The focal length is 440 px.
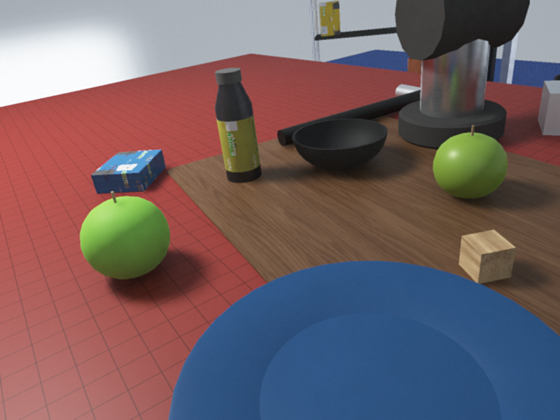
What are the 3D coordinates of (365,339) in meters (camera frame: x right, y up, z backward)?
(0.057, -0.087, -0.294)

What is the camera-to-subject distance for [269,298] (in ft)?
1.08

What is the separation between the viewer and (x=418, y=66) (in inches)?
86.89

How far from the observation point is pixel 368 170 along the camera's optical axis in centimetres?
54.8

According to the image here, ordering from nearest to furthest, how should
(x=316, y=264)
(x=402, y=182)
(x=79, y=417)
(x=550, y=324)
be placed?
(x=79, y=417) < (x=550, y=324) < (x=316, y=264) < (x=402, y=182)

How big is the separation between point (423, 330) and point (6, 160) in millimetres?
748

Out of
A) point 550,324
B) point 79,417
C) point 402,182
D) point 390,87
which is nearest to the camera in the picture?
point 79,417

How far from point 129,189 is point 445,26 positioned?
0.43m

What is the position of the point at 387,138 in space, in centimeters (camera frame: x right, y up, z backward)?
(15.7, 10.5, -64.3)

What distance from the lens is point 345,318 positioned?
314 millimetres

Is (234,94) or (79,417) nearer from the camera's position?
(79,417)

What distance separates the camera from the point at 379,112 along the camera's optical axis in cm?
71.8

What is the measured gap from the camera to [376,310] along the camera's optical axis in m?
0.32

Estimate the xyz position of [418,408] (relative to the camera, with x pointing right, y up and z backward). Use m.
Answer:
(0.077, -0.111, -0.245)

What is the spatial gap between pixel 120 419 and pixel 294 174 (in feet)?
1.19

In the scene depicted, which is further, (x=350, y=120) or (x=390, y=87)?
(x=390, y=87)

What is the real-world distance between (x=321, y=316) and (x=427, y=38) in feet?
1.28

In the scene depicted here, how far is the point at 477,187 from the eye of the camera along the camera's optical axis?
42.6 centimetres

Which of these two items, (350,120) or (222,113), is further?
(350,120)

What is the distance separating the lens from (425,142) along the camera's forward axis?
58.6 centimetres

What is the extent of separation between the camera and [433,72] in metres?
0.57

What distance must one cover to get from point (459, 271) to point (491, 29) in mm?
338

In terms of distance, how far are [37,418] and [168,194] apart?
1.040ft
